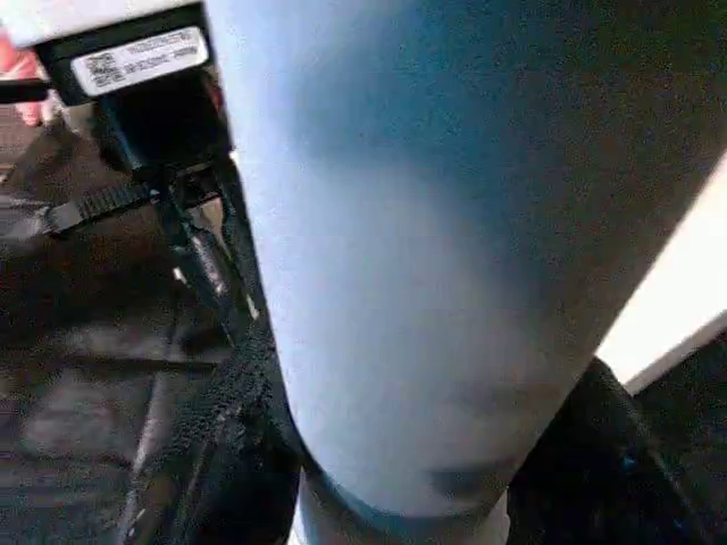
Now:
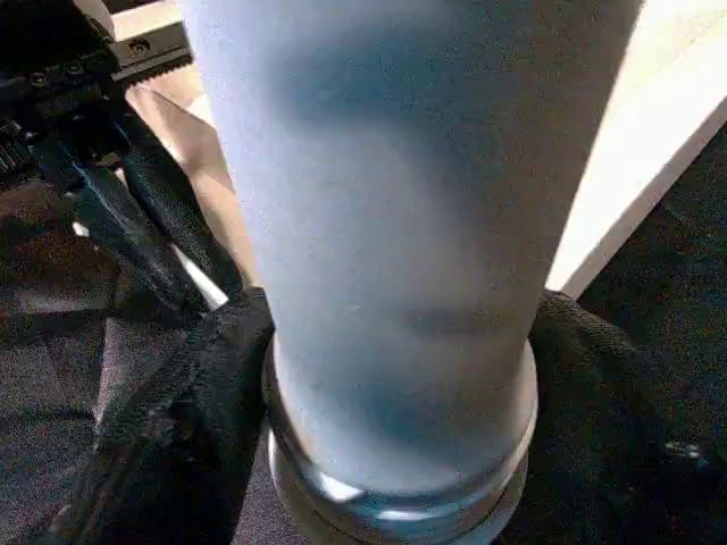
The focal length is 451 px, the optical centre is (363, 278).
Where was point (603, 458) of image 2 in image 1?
out of view
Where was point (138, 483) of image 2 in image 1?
on the gripper
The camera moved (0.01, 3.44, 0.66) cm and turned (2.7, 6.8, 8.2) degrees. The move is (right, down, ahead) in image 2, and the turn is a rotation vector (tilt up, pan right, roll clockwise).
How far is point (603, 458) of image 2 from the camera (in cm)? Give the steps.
Same point in image 1: out of view, so can't triangulate
Depth by eye ≈ 6.6 cm
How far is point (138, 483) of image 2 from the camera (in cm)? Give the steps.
Same point in image 1: it moves with the camera, so can't triangulate
Depth by eye ≈ 5.8 cm
